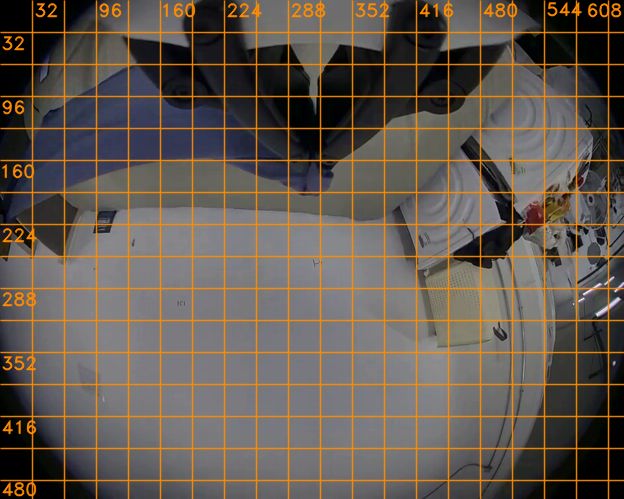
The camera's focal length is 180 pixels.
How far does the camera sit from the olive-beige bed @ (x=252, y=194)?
30.6 inches
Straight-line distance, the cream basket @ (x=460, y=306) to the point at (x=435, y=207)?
21.7 inches
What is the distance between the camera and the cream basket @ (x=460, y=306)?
28.7 inches
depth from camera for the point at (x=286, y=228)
36.9 inches
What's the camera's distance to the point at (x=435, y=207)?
32.9 inches
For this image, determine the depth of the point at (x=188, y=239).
29.7 inches
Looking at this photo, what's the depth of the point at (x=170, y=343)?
22.1 inches
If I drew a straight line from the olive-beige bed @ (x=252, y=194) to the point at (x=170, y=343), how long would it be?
29.8 inches
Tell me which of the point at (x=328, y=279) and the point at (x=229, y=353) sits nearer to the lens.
The point at (x=229, y=353)
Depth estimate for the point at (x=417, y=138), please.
20.9 inches
